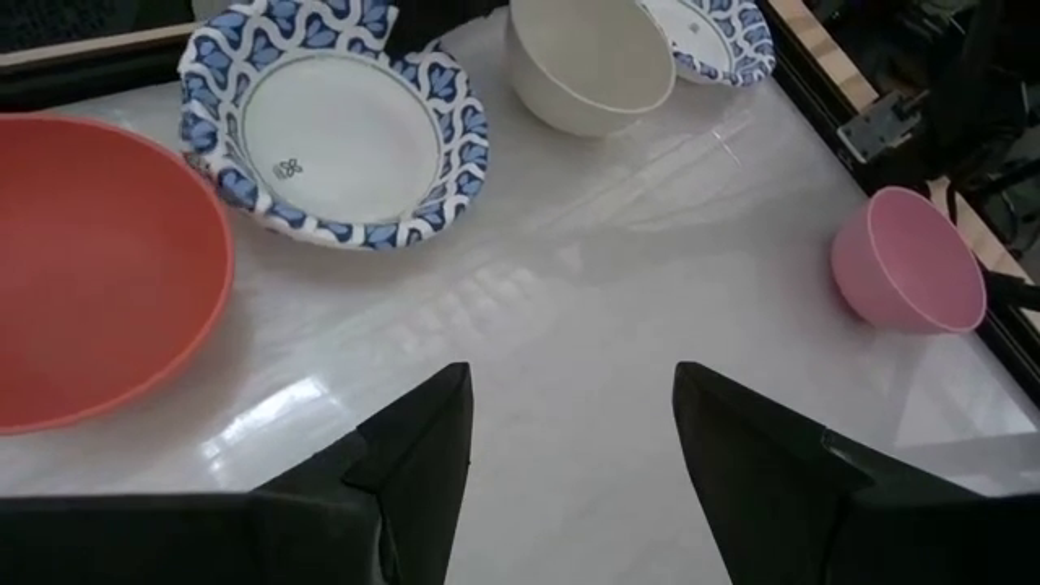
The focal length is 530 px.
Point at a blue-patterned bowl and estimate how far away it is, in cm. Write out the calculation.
Pixel: (298, 140)
Edge pixels: (181, 125), (486, 125)
Size in the image = 486 - 181 = 305 px
Physical size ≈ 18.8 cm
Depth = focal length · physical size / size in the image = 530 · 18.8 / 305 = 32.7 cm
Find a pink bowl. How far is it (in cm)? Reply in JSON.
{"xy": [907, 265], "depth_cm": 55.1}
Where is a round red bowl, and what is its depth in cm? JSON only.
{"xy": [117, 257], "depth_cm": 28.7}
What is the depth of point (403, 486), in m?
0.065
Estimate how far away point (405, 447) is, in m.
0.070
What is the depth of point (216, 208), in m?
0.265
